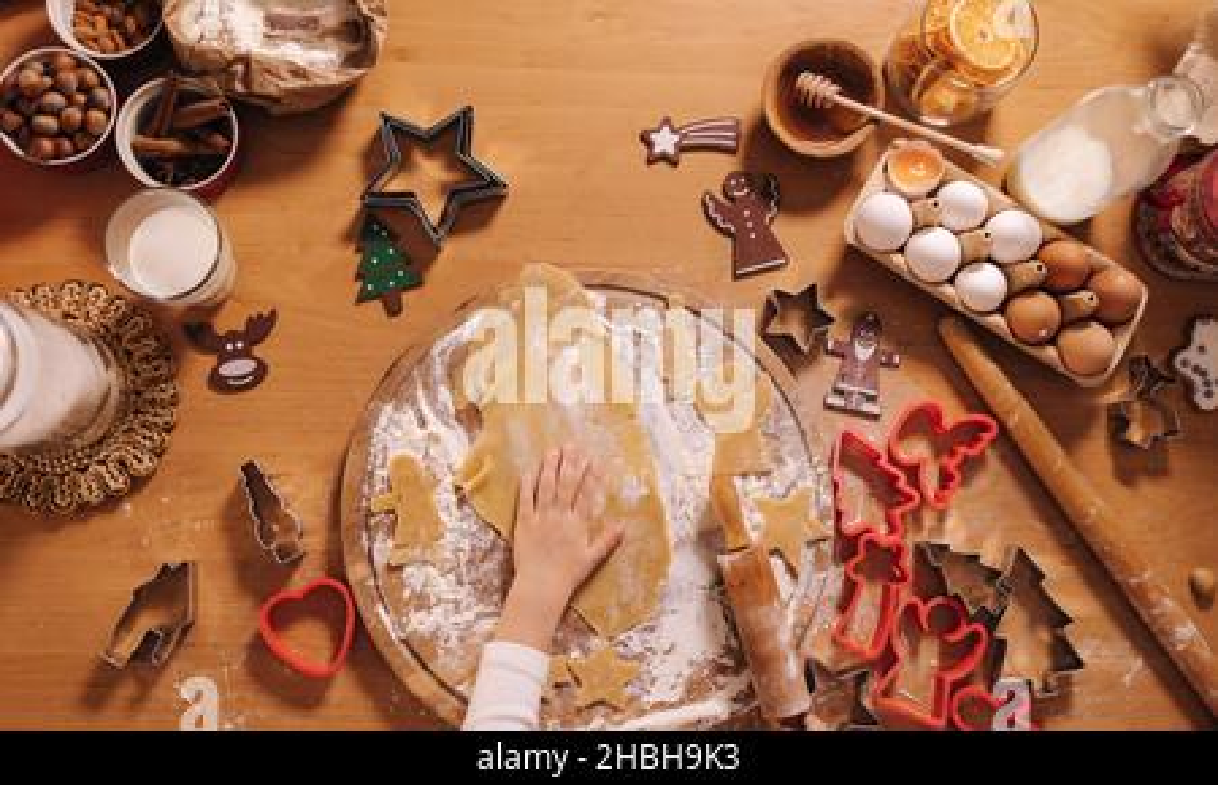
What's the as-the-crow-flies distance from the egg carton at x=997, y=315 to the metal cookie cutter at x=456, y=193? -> about 43.1cm
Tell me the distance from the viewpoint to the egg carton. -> about 115.5cm
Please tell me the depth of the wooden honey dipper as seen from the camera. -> about 117.6cm
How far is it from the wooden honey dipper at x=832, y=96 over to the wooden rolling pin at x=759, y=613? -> about 40.5cm
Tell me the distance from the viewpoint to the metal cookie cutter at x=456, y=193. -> about 119.0cm
